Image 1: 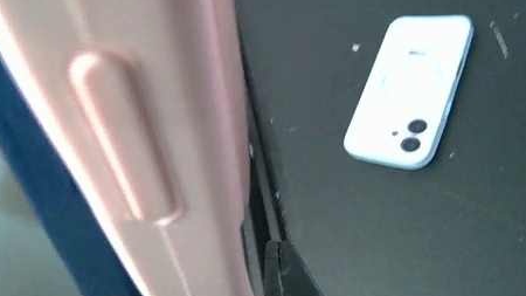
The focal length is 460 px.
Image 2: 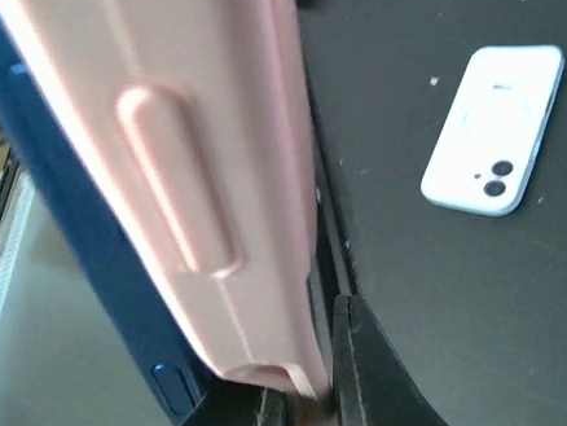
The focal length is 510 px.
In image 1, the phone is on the right.
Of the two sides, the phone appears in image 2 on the right.
